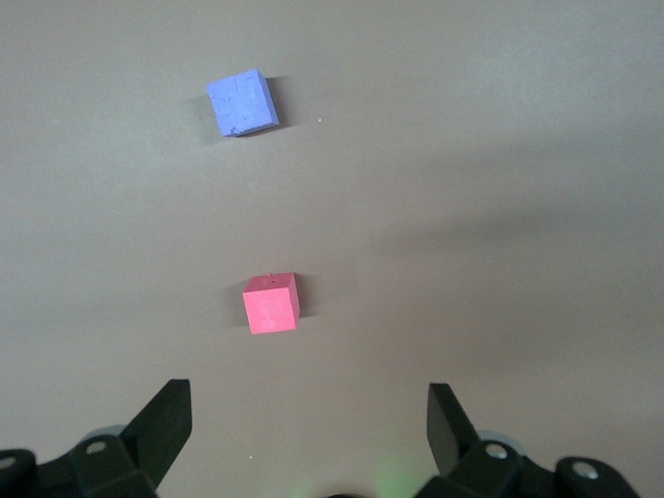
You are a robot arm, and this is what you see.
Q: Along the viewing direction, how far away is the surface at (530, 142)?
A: ~51.8cm
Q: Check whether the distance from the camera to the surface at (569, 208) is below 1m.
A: Yes
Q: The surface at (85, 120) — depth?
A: ~51.2cm
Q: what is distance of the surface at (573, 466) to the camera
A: ~9.8cm
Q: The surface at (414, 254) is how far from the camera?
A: ~55.9cm
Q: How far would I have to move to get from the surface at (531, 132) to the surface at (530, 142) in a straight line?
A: ~1.3cm
